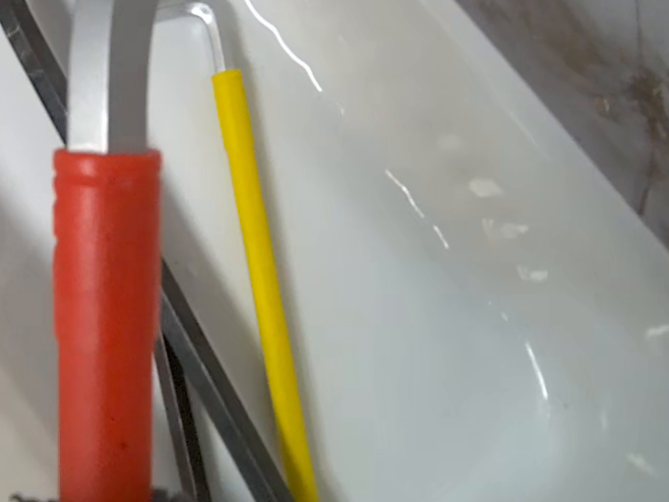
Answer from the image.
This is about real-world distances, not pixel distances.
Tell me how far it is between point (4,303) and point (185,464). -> roughly 7.2 cm
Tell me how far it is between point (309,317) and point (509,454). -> roughly 6.7 cm
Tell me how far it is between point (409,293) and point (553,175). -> roughly 6.5 cm
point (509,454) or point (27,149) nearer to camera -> point (27,149)
